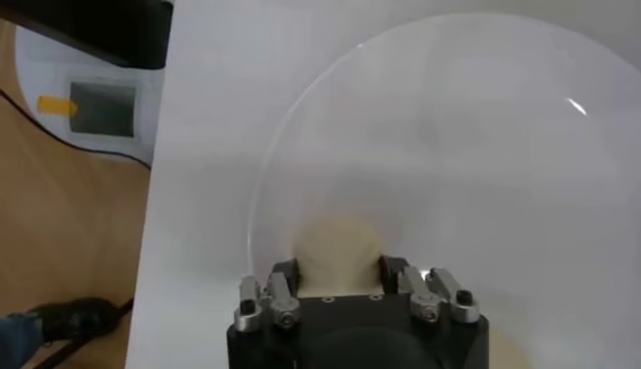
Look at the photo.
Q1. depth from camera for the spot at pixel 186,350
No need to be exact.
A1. 0.25 meters

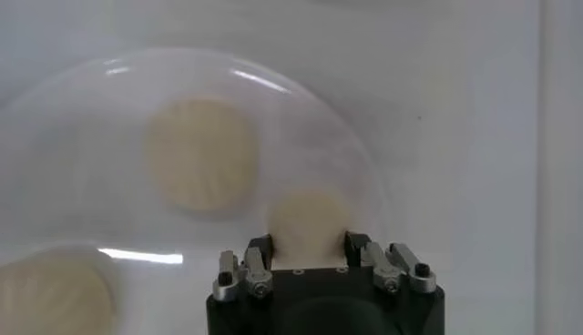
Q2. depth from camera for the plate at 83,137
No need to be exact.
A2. 0.21 meters

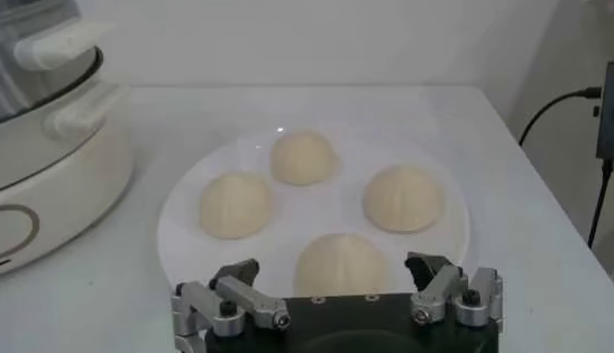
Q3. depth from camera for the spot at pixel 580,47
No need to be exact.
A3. 0.60 meters

